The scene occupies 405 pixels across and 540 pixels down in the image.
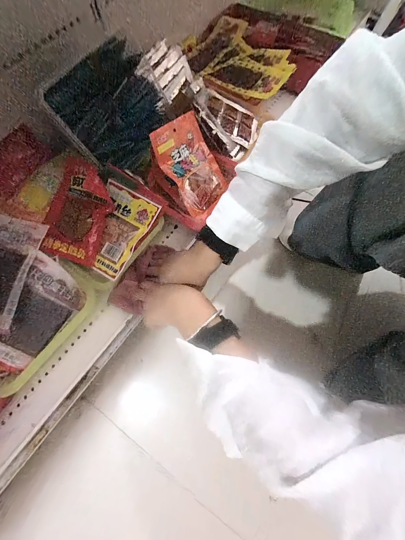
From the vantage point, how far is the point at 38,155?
36.9cm

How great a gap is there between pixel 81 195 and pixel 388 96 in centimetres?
42.3

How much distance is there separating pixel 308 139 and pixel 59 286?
0.405 m

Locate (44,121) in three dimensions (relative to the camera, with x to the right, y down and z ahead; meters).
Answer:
(-0.266, -0.249, 0.359)

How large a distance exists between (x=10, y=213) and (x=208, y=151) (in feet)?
1.200

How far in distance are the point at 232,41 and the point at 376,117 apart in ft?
1.746

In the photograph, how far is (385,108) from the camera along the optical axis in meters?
0.177

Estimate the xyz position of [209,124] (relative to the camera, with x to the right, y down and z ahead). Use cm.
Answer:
(1.4, -29.0, 42.5)

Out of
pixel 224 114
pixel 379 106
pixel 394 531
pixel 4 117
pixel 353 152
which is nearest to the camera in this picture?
pixel 394 531

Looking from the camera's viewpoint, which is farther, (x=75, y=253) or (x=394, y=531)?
(x=75, y=253)

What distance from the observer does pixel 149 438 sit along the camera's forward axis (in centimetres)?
48.1

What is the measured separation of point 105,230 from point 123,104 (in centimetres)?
21.5

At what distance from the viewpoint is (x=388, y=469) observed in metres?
0.147

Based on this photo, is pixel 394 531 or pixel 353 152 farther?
pixel 353 152

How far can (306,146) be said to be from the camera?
216mm

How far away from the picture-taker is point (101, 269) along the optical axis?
1.201 ft

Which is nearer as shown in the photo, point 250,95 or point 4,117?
point 4,117

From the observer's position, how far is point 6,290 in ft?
1.065

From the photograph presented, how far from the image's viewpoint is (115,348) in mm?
406

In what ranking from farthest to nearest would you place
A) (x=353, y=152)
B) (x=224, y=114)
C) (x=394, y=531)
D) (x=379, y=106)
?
(x=224, y=114) → (x=353, y=152) → (x=379, y=106) → (x=394, y=531)

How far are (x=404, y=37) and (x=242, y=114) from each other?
14.28 inches

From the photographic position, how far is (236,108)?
47.2 centimetres

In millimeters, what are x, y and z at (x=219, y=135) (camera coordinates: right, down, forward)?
(34, -274, 435)
